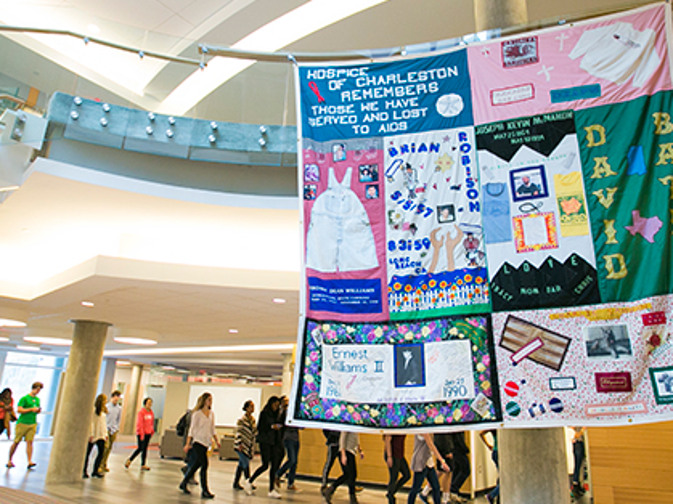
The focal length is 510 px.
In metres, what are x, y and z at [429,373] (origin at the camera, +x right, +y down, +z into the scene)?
(0.60, 0.78, 3.29)

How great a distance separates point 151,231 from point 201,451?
3.84 m

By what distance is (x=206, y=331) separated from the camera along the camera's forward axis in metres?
13.6

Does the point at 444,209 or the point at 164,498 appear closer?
the point at 444,209

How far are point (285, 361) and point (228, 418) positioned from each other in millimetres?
4740

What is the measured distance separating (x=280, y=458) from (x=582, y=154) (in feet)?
27.9

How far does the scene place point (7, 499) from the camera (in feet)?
25.9

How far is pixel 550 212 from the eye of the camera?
11.0ft

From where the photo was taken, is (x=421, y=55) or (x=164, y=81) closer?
(x=421, y=55)

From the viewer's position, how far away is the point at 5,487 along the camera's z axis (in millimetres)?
9088

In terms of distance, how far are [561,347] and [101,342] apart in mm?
10838

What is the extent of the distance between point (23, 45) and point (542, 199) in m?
6.34

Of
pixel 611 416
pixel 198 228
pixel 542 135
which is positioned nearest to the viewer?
pixel 611 416

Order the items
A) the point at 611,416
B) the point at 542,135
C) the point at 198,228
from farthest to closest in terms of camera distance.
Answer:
the point at 198,228
the point at 542,135
the point at 611,416

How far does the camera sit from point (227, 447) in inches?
670

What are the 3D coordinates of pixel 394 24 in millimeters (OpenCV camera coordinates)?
(1024, -3983, 8875)

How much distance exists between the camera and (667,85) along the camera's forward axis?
132 inches

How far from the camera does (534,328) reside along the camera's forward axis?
3210mm

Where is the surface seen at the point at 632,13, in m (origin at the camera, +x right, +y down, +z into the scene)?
(2.13, -1.72, 3.60)

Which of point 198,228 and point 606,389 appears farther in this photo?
point 198,228

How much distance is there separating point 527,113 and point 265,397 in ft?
64.9

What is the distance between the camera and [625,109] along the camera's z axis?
11.1 feet

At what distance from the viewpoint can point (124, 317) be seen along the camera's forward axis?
1143 centimetres
